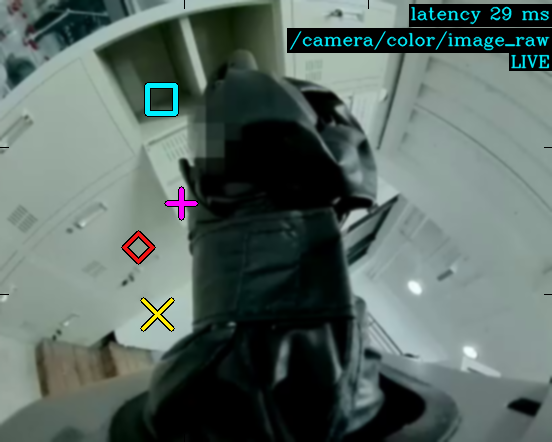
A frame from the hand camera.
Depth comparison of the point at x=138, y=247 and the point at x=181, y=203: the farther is the point at x=138, y=247.
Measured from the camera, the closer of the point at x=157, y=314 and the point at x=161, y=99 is the point at x=161, y=99.
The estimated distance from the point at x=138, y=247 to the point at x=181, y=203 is 32.7 cm.
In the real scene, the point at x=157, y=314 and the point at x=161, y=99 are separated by 92.8 cm, point to point.
